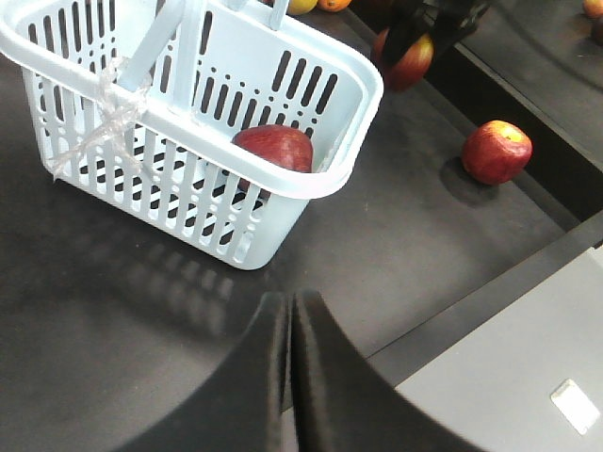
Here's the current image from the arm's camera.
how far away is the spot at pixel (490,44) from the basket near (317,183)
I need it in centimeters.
around 68.5 cm
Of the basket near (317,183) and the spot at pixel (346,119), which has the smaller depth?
the basket near (317,183)
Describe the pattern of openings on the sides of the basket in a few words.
Rows of narrow vertical slots
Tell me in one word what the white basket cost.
Unknown
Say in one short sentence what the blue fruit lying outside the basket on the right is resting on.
The fruit on the right is red, not blue, and it rests on a dark surface.
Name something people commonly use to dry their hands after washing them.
A towel
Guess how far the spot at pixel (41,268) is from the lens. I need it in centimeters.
around 36.0 cm
